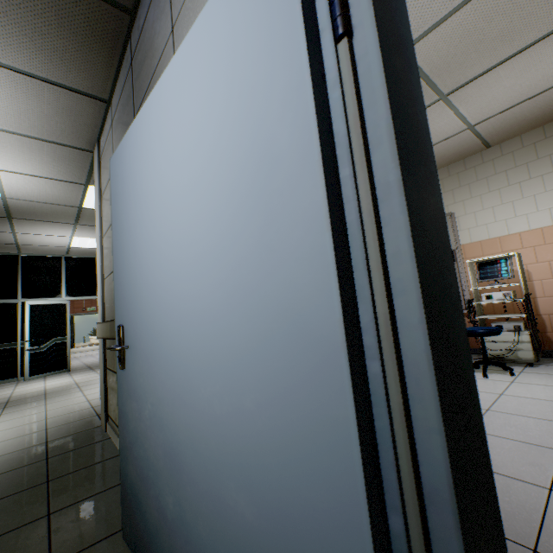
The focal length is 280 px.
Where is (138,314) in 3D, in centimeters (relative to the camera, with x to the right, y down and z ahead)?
(-63, 18, 126)

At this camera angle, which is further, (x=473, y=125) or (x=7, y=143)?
(x=473, y=125)

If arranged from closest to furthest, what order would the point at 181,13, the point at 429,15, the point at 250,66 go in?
the point at 250,66, the point at 181,13, the point at 429,15

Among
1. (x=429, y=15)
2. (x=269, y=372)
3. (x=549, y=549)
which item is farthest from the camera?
(x=429, y=15)

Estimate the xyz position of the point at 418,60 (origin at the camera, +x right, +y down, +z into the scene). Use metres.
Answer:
(1.36, -2.07, 2.65)

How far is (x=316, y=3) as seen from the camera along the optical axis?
0.64m

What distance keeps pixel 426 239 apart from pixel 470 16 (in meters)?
2.99

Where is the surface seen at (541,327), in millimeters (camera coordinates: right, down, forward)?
(3846, 747, 4016)

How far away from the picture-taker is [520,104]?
3.45 metres

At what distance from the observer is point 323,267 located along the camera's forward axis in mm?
544

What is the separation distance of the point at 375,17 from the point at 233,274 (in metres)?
0.64

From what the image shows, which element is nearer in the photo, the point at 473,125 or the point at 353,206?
the point at 353,206

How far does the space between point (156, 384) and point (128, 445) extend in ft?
1.68

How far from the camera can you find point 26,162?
3.55 m

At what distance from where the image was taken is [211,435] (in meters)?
0.82

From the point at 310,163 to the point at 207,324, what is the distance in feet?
1.79

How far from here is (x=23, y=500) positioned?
184cm

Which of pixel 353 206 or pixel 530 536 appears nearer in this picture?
pixel 353 206

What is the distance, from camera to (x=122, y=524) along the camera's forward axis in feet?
4.58

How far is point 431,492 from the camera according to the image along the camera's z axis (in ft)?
1.60

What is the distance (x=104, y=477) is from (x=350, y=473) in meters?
2.34

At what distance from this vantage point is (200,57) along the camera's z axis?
90 centimetres

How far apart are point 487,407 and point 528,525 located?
1.50 m
